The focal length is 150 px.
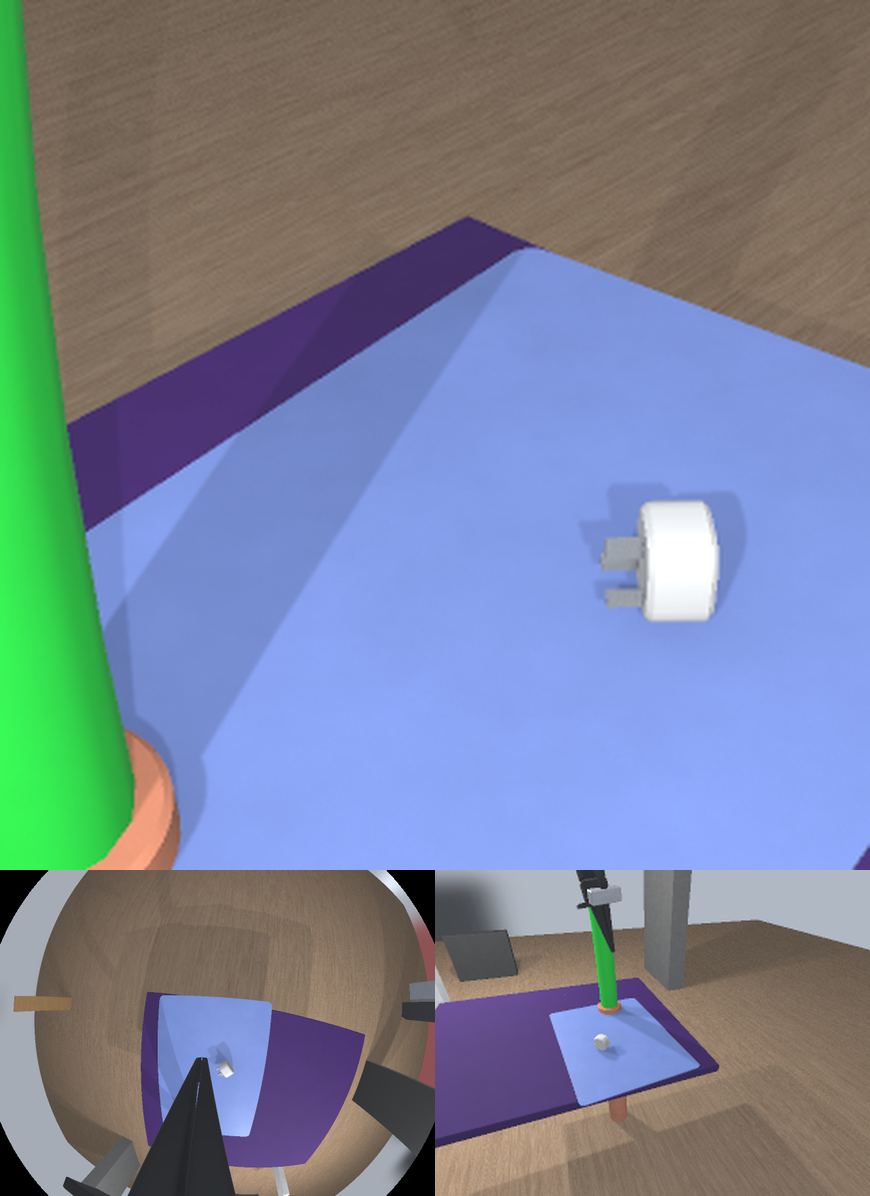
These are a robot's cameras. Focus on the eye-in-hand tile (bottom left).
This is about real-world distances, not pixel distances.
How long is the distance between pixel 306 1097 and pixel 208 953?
3.540 ft

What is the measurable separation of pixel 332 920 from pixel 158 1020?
1.755 metres

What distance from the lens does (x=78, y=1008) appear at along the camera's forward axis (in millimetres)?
1179

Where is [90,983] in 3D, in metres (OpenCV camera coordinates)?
(-1.425, -0.558, 1.125)

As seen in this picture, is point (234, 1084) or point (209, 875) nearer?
point (234, 1084)

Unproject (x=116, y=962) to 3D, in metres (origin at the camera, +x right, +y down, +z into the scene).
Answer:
(-0.984, -0.692, 1.068)

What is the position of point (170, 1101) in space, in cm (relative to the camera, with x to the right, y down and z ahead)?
(-16.9, 24.7, 47.1)

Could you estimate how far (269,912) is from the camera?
893mm

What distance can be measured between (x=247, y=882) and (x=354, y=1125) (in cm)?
306.3

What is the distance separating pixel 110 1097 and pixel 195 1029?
5.284ft

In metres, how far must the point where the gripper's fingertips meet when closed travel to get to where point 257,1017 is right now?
0.340

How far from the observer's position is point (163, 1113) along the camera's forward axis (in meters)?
0.483

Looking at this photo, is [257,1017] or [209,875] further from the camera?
[209,875]

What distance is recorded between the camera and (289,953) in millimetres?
928

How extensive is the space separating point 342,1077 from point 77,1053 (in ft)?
8.052

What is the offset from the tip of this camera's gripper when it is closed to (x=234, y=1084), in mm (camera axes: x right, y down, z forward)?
(64, 146, 339)

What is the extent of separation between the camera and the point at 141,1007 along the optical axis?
42.81 inches

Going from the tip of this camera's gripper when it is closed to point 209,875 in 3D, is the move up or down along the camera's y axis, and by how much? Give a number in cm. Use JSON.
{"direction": "up", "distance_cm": 165.2}

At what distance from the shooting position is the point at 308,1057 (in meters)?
0.411

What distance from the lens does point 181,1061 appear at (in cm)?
44.9

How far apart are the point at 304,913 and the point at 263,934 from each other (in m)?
0.548

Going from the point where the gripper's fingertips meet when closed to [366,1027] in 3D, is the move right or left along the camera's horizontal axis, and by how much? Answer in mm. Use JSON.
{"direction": "right", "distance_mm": 1474}

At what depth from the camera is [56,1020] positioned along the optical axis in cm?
127.2

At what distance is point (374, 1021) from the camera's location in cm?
88.0

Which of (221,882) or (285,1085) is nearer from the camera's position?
(285,1085)
